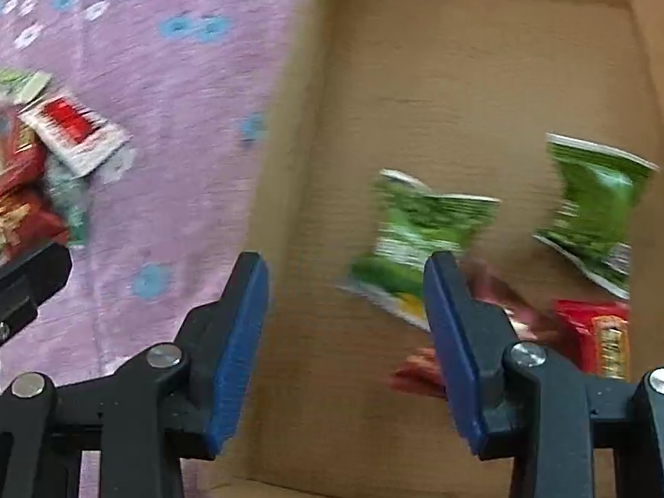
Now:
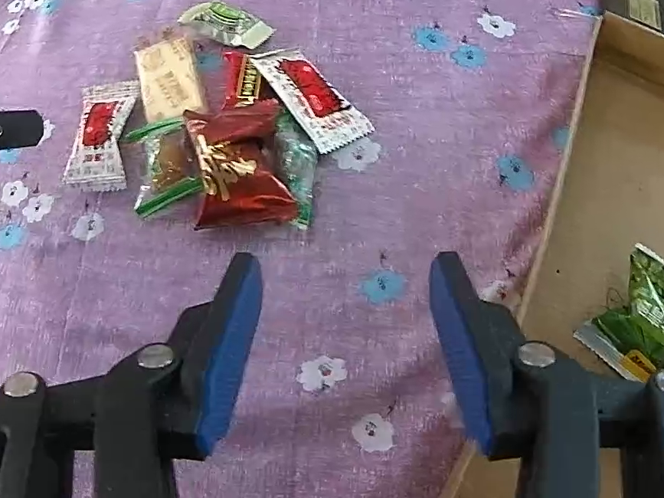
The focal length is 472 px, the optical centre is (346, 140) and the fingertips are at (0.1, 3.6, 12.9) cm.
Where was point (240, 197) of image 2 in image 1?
[26, 237]
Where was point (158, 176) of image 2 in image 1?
out of view
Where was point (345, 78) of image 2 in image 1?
[105, 97]
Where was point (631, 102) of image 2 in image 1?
[390, 9]
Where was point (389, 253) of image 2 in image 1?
[151, 248]
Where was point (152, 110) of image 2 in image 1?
out of view
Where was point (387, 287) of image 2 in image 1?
[153, 281]
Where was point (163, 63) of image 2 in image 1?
out of view
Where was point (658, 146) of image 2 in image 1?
[431, 46]
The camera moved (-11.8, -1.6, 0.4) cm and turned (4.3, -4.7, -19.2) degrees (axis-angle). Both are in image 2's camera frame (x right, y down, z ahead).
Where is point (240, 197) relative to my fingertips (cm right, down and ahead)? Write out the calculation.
Same point in image 1: (26, 237)
Lens distortion: too large to triangulate
Estimated depth ≈ 21.8 cm
Right of the camera = (x − centre x) × depth / focal length = (240 − 346) × 21.8 / 472 = -4.9 cm
Down from the camera = (y − centre y) × depth / focal length = (197 − 140) × 21.8 / 472 = 2.6 cm
Offset = (right, down, depth) − fingertips = (-4.9, 2.6, 21.8) − (0.1, 3.6, 12.9) = (-5.0, -1.0, 8.9) cm
Would the fingertips close on that exact spot? no
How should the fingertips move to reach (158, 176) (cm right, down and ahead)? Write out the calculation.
Same point in image 1: out of view, so can't triangulate
Estimated depth ≈ 22.4 cm
Right of the camera ≈ -9.5 cm
Down from the camera ≈ 1.8 cm
Offset = (right, down, depth) − fingertips = (-9.5, 1.8, 22.4) − (0.1, 3.6, 12.9) = (-9.6, -1.8, 9.5) cm
Would the fingertips close on that exact spot? no
